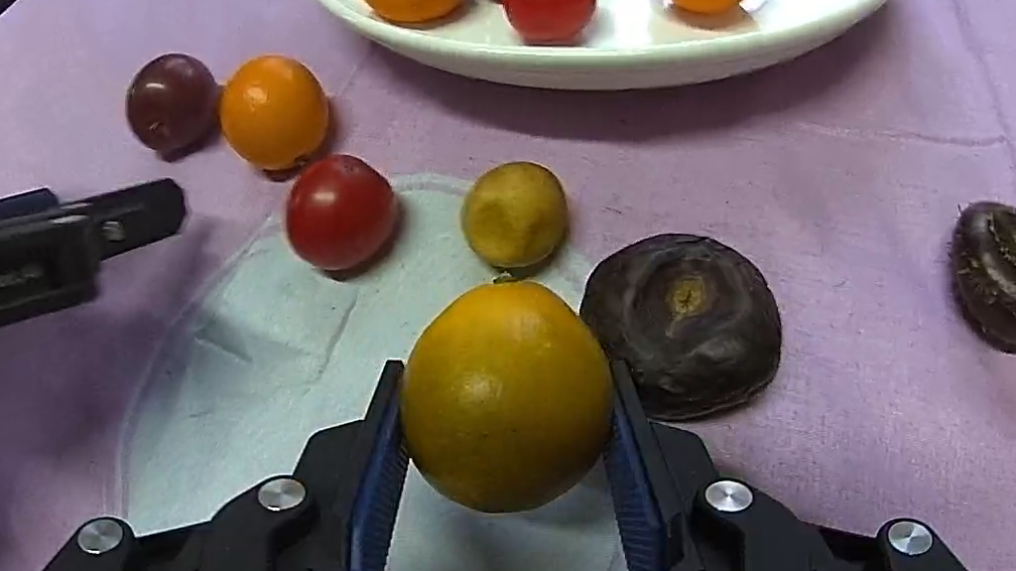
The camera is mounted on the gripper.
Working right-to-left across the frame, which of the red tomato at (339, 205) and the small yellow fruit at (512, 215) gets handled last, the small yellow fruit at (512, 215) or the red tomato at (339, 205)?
the red tomato
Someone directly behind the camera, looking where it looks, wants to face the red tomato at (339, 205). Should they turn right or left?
left
